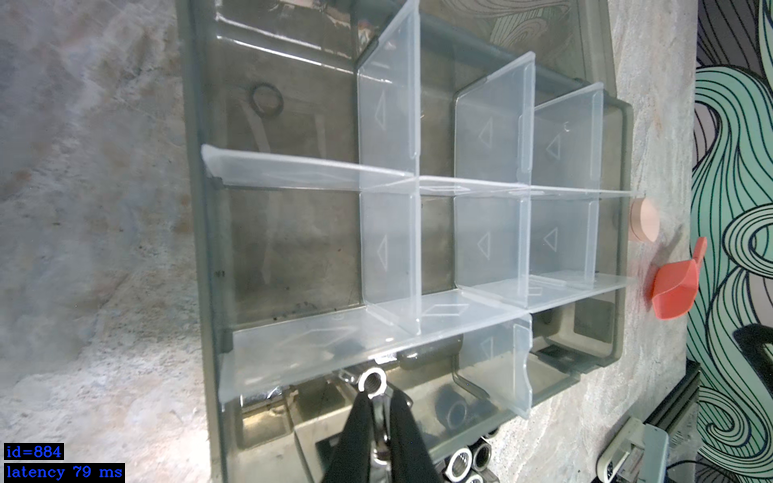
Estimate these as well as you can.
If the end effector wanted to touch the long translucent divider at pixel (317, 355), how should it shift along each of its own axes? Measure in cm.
Head 2.3cm to the left, 0.9cm up and 1.3cm forward.
